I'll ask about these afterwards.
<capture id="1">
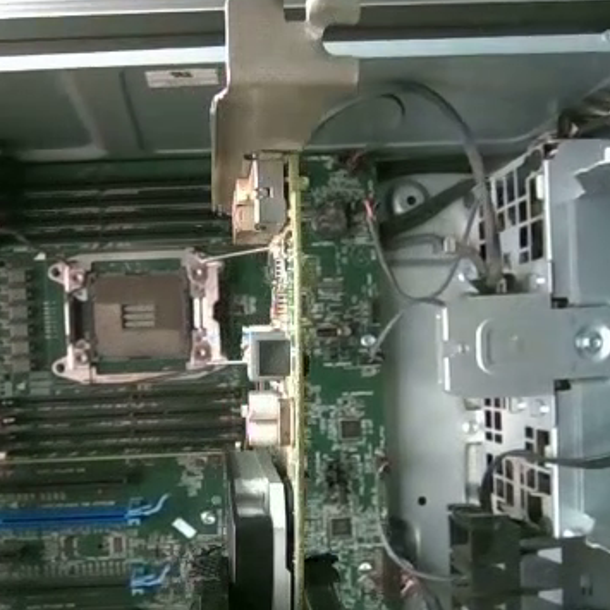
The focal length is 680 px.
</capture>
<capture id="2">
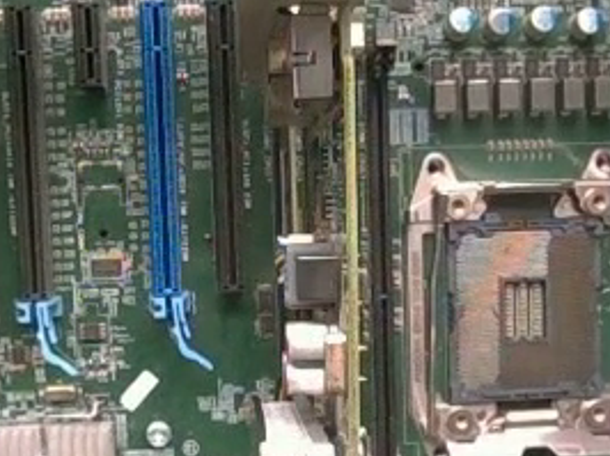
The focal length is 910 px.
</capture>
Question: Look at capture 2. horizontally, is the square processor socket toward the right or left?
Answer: right

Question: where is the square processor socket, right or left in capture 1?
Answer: left

